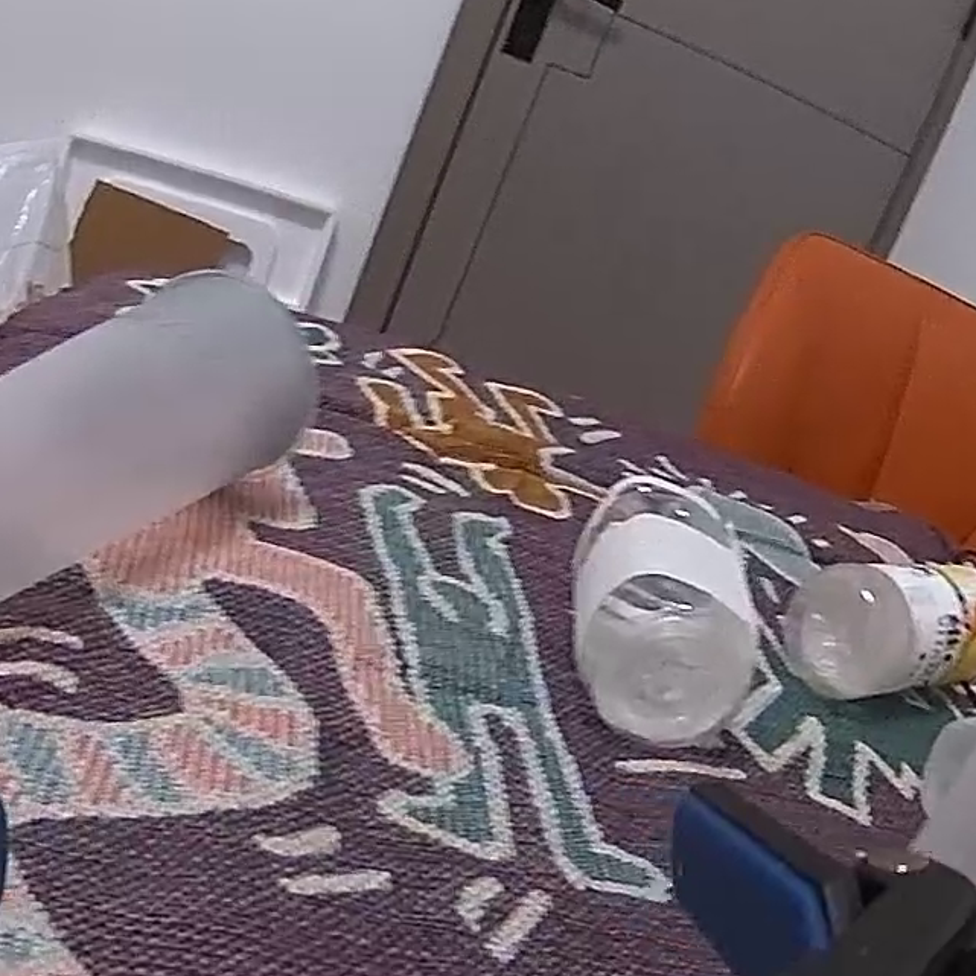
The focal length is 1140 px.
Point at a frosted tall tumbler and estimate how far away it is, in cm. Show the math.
Location: (183, 395)
Endpoints: (25, 362), (116, 538)
Span in the image = sqrt((116 - 25)**2 + (538 - 362)**2) = 198 px
Real span ~ 6.7 cm
Distance = focal length * real span / span in the image = 1140 * 6.7 / 198 = 38.6 cm
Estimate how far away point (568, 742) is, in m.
0.392
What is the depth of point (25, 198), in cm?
163.9
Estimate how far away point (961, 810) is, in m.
0.212
